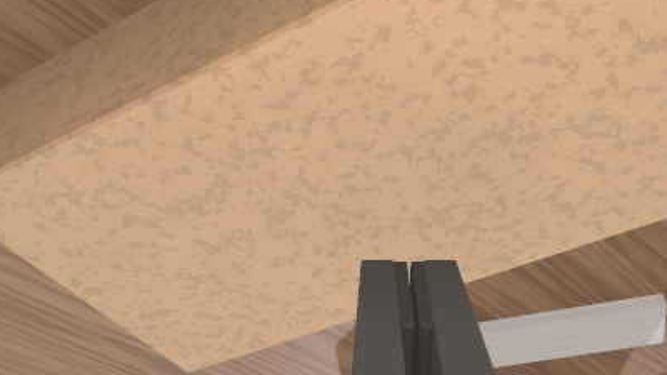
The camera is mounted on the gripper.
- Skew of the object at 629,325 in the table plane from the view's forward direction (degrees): 74
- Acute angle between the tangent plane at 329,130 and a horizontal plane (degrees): 0
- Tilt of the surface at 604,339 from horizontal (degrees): 0
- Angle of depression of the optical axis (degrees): 44
